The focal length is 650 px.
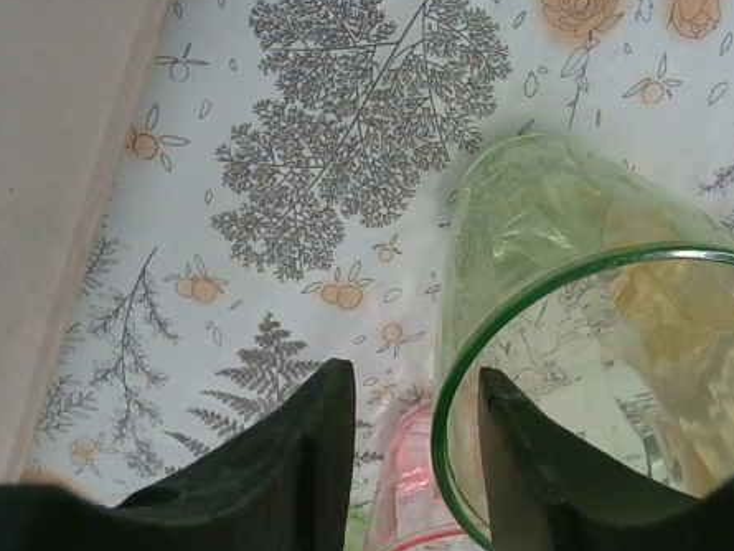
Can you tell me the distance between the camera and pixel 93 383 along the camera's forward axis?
29.5cm

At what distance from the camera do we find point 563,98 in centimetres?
22.9

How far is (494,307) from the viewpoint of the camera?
0.116 metres

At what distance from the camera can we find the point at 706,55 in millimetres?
220

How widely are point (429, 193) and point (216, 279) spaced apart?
3.69 inches

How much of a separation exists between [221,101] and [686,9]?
0.541 feet

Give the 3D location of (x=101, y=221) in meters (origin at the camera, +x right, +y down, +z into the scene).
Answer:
(-0.103, -0.021, 0.259)

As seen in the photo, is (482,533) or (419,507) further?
(419,507)

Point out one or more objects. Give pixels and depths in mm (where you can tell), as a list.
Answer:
- pink tray (4, 147): 247 mm
- floral table (367, 147): 242 mm
- green tumbler (548, 228)

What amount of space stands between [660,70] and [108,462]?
294mm

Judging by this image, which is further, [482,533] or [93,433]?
[93,433]

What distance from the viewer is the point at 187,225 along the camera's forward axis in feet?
0.850

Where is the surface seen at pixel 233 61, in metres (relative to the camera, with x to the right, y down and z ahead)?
(-0.047, -0.075, 0.232)

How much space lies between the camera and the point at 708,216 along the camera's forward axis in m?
0.242

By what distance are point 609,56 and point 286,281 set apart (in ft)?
0.487

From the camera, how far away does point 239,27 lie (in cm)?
22.7

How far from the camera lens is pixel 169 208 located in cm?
25.7
